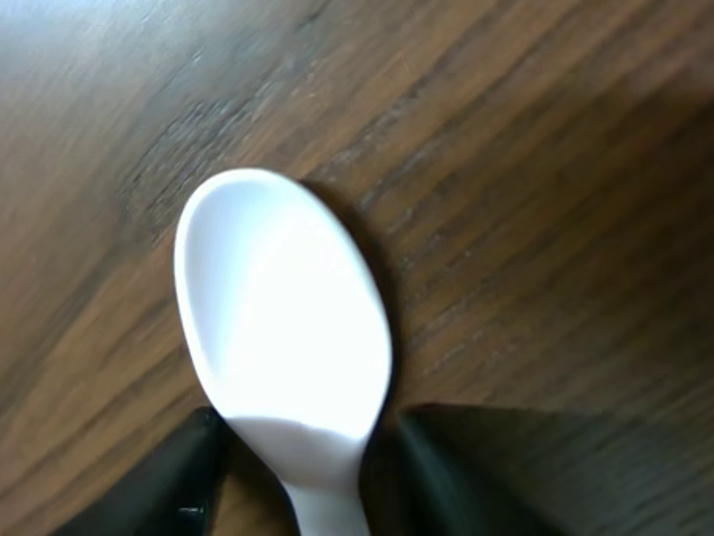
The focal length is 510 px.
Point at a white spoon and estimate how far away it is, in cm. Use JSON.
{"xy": [278, 300], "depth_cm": 8.4}
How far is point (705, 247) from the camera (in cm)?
8.3
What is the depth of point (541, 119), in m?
0.079
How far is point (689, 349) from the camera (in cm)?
8.9
